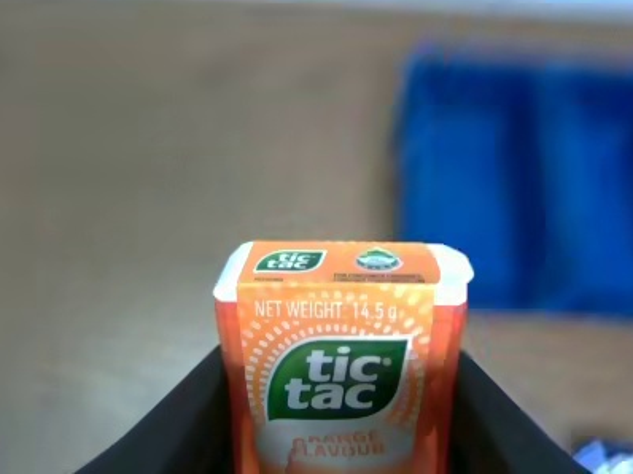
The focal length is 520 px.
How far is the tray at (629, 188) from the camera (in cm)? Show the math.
Actual size ≈ 17.1 cm
Edge pixels: (617, 315), (631, 71)
Size in the image = sqrt((631 - 617)^2 + (315 - 71)^2) = 244 px
Depth = focal length * actual size / size in the image = 520 * 17.1 / 244 = 36.4 cm
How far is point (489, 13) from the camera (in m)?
0.43
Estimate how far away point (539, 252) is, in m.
0.34
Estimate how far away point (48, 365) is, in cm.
32.0
